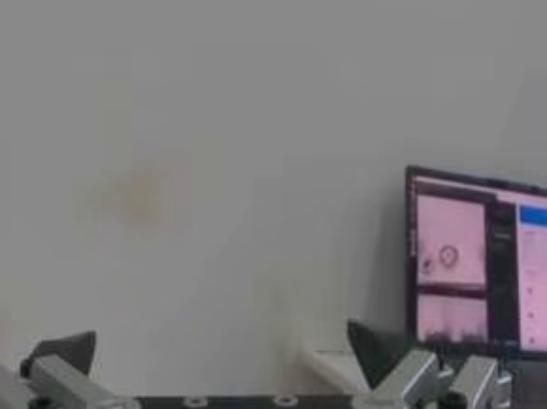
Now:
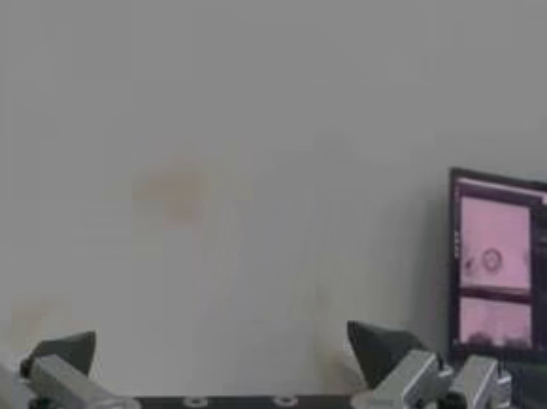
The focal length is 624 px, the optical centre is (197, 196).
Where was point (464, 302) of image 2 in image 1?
[422, 299]
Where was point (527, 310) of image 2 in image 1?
[482, 305]
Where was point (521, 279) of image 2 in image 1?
[477, 275]
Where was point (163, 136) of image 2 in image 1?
[119, 139]
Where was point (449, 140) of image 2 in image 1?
[405, 139]
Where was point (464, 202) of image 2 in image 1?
[420, 200]
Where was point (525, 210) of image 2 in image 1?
[480, 207]
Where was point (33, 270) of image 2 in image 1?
out of view
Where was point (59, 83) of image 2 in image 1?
[12, 87]
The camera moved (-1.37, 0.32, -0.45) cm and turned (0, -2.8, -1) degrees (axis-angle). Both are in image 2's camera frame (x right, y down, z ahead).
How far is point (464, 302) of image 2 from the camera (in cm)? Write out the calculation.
In image 1: (422, 299)
Lens distortion: small
Without the rotation = (422, 299) rotated by (0, 2.8, 1) degrees = (455, 305)
Parallax in x = 455 - 464 = -9 px, too small to triangulate
Depth ≈ 75.9 cm
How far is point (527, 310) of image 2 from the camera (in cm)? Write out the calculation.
In image 1: (482, 305)
Lens distortion: small
Without the rotation = (482, 305) rotated by (0, 2.8, 1) degrees = (518, 313)
Parallax in x = 518 - 527 = -9 px, too small to triangulate
Depth ≈ 77.9 cm
